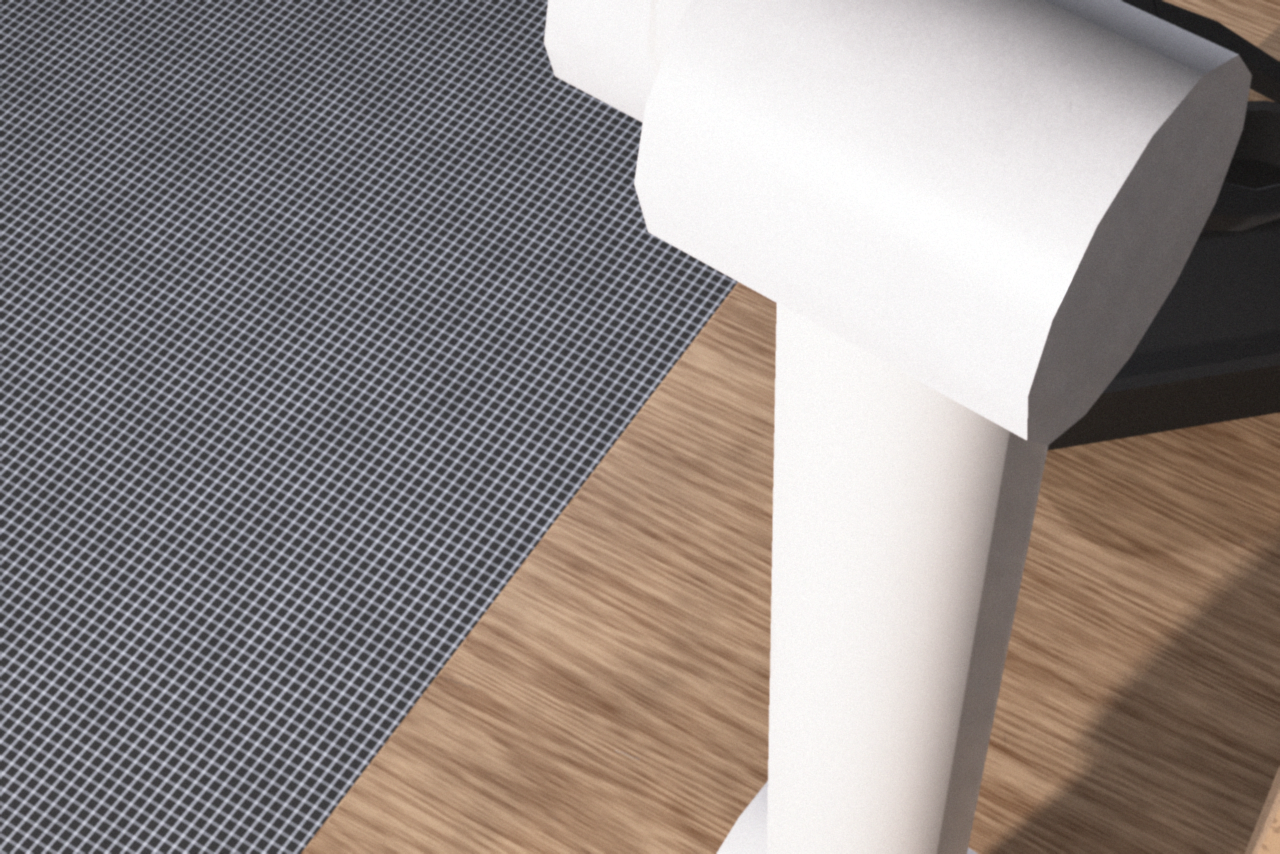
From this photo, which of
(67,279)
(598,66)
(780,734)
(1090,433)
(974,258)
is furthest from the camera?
(67,279)

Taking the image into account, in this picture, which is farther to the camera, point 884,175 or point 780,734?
point 780,734

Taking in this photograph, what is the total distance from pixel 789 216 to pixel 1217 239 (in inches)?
30.75

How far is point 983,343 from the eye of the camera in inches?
15.49

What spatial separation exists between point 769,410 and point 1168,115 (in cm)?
70.0

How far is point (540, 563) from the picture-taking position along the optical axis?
3.362ft

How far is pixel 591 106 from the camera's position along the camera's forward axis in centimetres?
250.8

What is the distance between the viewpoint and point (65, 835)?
1.966 m

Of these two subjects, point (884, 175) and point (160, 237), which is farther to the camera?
point (160, 237)

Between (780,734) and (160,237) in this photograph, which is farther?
(160,237)

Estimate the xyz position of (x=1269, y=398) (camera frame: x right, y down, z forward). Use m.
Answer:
(0.304, -0.014, 1.061)

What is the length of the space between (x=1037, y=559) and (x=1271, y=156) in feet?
0.953

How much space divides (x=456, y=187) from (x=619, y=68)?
178.4 cm

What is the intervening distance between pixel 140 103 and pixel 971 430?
2196 mm

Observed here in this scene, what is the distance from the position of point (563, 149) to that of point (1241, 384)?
149.8 centimetres

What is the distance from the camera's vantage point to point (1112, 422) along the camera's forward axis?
1051 mm

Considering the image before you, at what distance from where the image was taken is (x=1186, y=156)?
0.404 meters

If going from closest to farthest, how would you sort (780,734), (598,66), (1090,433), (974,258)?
1. (974,258)
2. (780,734)
3. (598,66)
4. (1090,433)

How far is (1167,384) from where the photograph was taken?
103.5 centimetres

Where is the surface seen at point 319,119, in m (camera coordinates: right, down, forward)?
(-0.365, -0.350, 2.501)

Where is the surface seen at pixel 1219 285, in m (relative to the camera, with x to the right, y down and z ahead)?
(0.295, -0.072, 1.117)

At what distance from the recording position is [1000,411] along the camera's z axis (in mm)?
406

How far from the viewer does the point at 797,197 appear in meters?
0.402
